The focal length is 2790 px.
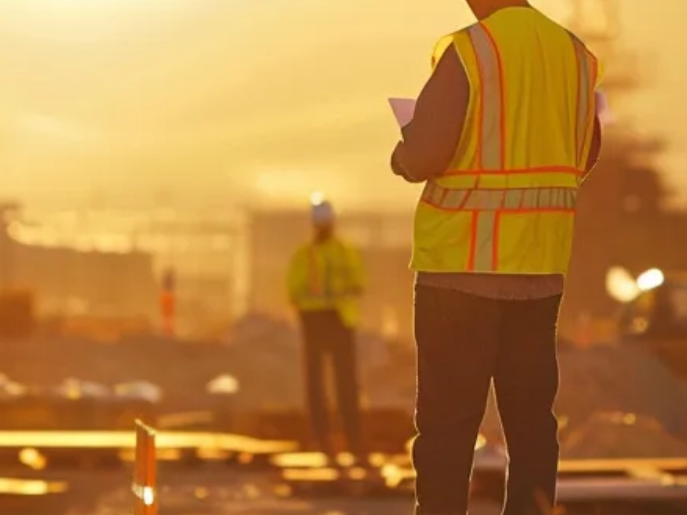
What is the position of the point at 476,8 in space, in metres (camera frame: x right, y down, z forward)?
(0.40, -0.75, 8.45)

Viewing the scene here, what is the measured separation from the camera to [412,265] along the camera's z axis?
8.79 meters

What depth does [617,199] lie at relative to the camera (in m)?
80.1

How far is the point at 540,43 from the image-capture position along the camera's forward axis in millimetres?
8277

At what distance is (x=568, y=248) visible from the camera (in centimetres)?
879

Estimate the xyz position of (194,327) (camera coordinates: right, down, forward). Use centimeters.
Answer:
(-312, 148, 5869)

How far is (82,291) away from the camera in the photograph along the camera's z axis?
230 feet

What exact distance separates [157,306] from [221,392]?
119ft

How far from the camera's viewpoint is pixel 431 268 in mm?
8347

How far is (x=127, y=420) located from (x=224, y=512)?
7175 millimetres

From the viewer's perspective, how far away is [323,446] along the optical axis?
21.0m

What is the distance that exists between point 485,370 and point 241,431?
586 inches

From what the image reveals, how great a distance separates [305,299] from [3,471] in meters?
2.50

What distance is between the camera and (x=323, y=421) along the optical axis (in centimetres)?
2108

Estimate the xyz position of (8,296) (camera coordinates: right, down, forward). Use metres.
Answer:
(-4.69, 0.55, 39.02)

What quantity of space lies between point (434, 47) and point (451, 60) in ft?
1.12

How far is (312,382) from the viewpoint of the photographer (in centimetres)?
2093

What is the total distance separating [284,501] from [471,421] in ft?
30.2
